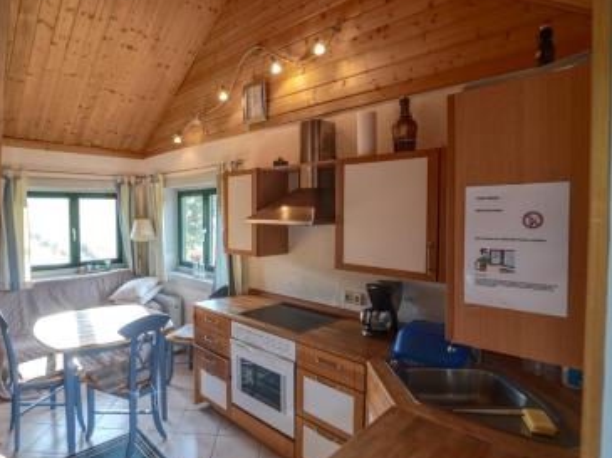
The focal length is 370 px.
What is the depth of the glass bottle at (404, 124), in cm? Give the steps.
Edges: (404, 96), (404, 151)
Actual size ≈ 32.0 cm
Apparent size = 151 - 96 = 55 px
Depth = focal length · actual size / apparent size = 370 · 32.0 / 55 = 215.3 cm
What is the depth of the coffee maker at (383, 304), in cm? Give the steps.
Edges: (380, 280), (380, 335)
Actual size ≈ 33.1 cm
Apparent size = 335 - 280 = 55 px
Depth = focal length · actual size / apparent size = 370 · 33.1 / 55 = 222.7 cm
